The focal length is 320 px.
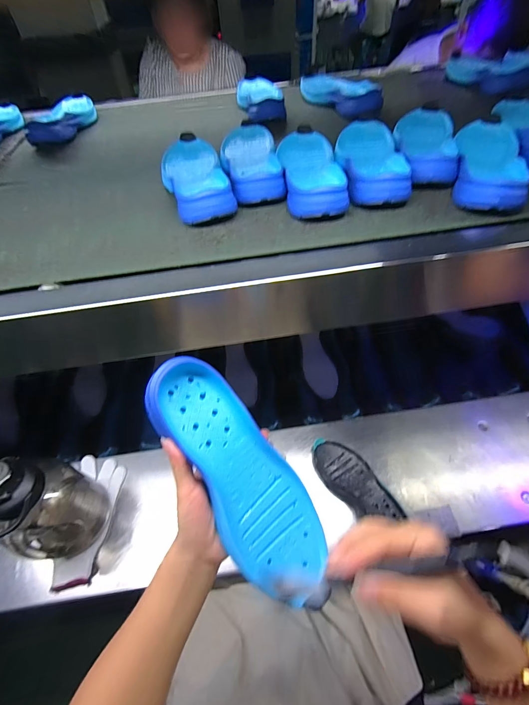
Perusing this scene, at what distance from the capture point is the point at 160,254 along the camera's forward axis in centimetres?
40.9

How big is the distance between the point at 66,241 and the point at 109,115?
0.543 metres

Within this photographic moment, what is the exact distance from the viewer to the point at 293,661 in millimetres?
415

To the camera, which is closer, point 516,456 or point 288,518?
point 288,518

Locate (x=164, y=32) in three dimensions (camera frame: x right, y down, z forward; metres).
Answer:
(-0.349, -1.117, 1.111)

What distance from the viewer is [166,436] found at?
29.9cm

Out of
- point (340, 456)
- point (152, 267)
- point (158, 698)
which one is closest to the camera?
point (158, 698)

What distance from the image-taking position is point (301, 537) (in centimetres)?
31.6

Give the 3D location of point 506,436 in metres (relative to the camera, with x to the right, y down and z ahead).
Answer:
(0.500, 0.172, 0.656)

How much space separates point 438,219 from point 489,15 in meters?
1.000

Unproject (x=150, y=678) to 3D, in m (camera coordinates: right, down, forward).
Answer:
(-0.096, 0.276, 0.269)

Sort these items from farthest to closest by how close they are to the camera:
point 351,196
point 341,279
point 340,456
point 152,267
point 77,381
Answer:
1. point 341,279
2. point 77,381
3. point 340,456
4. point 351,196
5. point 152,267

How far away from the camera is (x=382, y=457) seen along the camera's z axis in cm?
63.0

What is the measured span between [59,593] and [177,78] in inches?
60.99

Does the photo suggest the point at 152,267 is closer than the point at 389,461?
Yes

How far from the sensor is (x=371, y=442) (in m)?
0.650

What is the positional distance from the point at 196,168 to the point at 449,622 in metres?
0.620

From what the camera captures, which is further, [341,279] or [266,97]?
[341,279]

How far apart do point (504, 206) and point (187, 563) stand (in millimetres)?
523

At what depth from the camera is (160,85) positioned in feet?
3.874

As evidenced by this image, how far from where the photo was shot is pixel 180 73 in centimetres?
116.1

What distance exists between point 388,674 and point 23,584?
0.577 m

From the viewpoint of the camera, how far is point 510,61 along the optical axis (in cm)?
78.8
